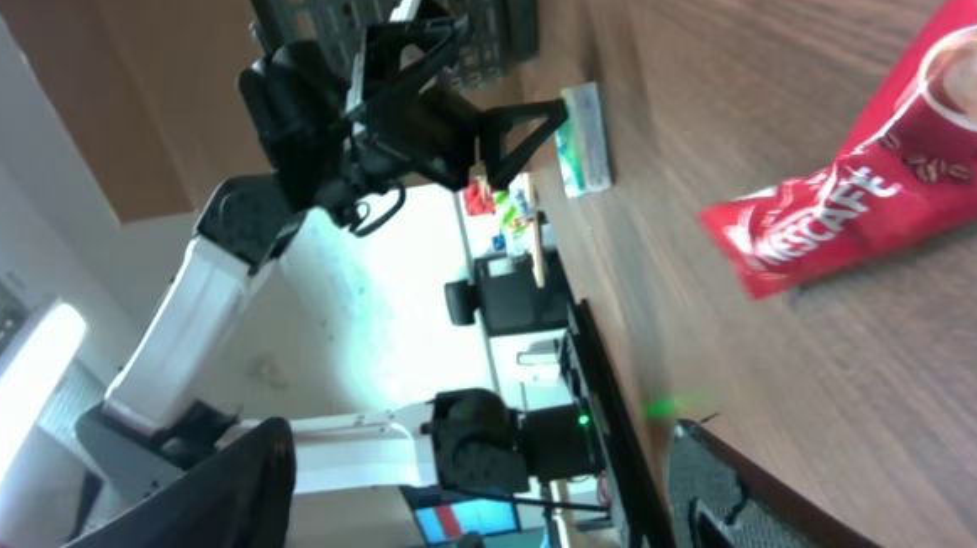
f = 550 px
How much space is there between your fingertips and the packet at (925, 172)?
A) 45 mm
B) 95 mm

B) 95 mm

